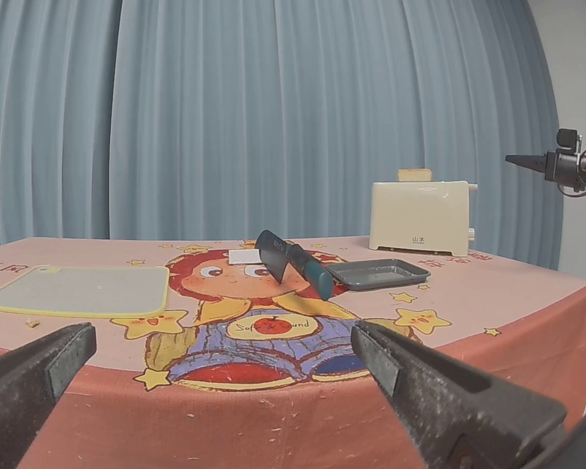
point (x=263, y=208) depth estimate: 4 feet
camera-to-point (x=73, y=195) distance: 3 feet
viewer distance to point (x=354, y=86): 4 feet
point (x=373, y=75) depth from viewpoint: 4 feet
